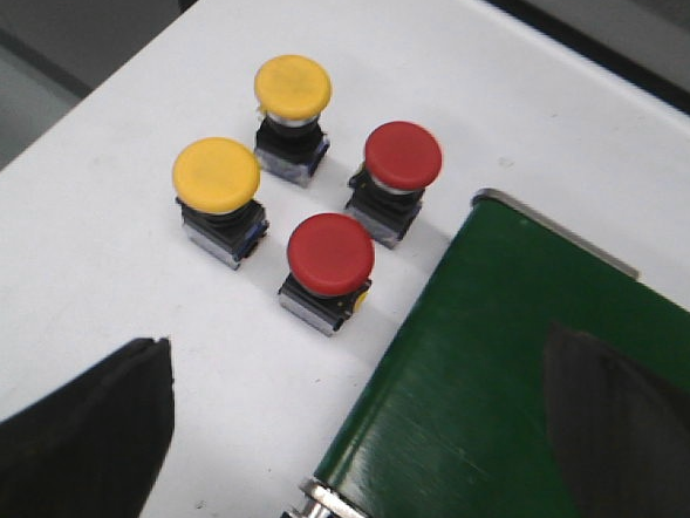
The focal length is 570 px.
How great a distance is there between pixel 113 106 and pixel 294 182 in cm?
12.1

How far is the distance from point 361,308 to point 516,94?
18.9cm

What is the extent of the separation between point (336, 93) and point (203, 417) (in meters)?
0.213

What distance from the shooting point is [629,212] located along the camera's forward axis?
0.358 metres

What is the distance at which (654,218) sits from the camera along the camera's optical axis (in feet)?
1.178

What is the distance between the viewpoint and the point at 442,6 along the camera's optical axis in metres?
0.410

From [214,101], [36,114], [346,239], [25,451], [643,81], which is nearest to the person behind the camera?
[25,451]

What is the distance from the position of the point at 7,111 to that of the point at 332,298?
3.879 ft

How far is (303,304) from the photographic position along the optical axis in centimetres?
28.4

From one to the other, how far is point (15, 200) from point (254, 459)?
192 mm

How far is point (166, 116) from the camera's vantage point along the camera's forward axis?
35.2cm

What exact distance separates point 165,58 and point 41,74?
1.030 meters

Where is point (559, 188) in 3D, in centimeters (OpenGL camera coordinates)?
(13.5, 4.5, -36.0)

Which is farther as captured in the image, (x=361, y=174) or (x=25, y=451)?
(x=361, y=174)

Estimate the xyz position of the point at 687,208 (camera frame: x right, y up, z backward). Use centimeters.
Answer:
(21.9, 3.3, -36.5)

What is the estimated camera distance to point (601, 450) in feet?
0.303

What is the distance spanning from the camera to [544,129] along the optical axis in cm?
37.7

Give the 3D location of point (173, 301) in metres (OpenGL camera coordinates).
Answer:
(-0.090, -0.023, -0.308)

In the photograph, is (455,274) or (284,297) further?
(284,297)

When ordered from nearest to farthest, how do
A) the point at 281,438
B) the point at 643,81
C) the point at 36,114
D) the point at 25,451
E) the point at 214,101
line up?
the point at 25,451
the point at 281,438
the point at 214,101
the point at 643,81
the point at 36,114

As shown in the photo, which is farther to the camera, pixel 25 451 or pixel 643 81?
pixel 643 81

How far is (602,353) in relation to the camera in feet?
0.307

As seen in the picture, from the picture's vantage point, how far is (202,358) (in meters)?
0.299
